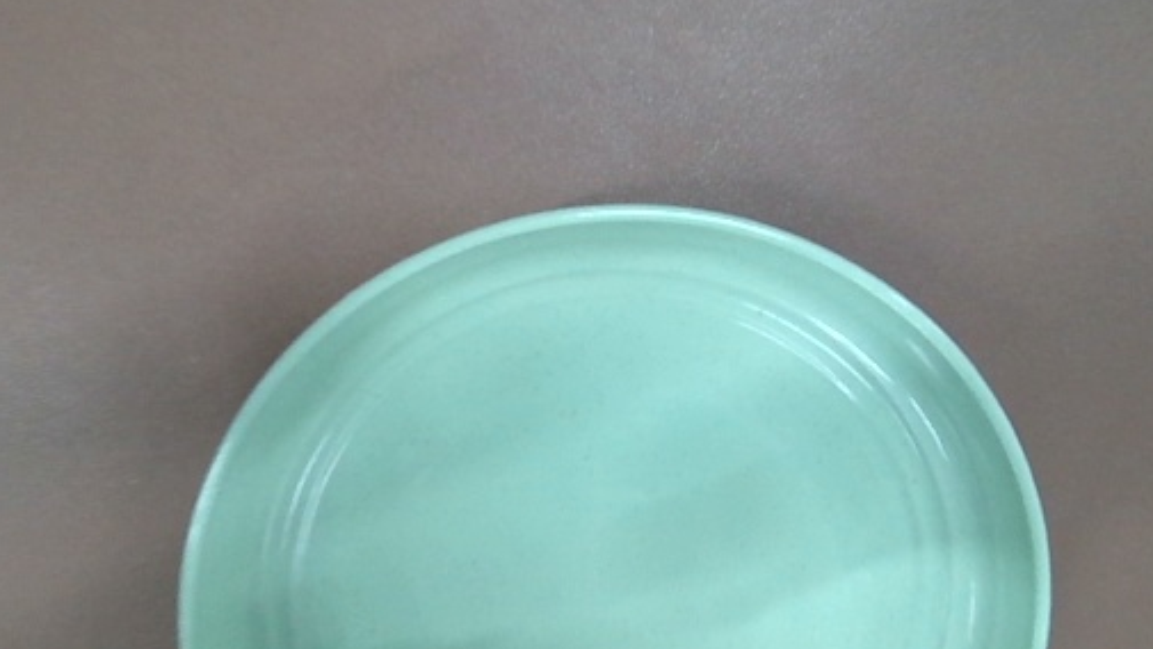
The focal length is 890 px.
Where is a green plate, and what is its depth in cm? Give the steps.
Location: (644, 455)
Endpoints: (202, 495), (1046, 560)
Size in pixels = √((1046 − 202)² + (560 − 495)²) = 846 px
Physical size ≈ 18.7 cm
Depth = focal length × physical size ÷ size in pixels = 890 × 18.7 ÷ 846 = 19.7 cm
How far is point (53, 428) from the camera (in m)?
0.214
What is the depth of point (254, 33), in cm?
19.3
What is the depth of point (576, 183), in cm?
20.3
